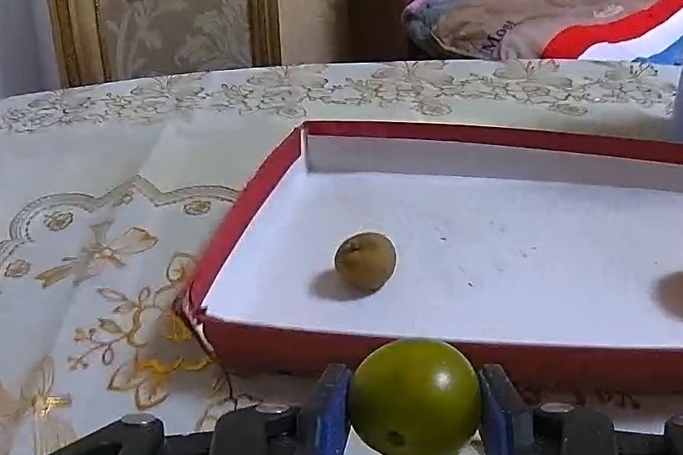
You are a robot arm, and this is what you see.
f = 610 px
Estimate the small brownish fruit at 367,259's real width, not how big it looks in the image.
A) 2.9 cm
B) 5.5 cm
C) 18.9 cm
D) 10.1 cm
A
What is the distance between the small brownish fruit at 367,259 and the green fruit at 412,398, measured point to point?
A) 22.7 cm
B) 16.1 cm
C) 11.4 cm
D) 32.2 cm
B
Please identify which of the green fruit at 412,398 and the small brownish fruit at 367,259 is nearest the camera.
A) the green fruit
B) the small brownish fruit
A
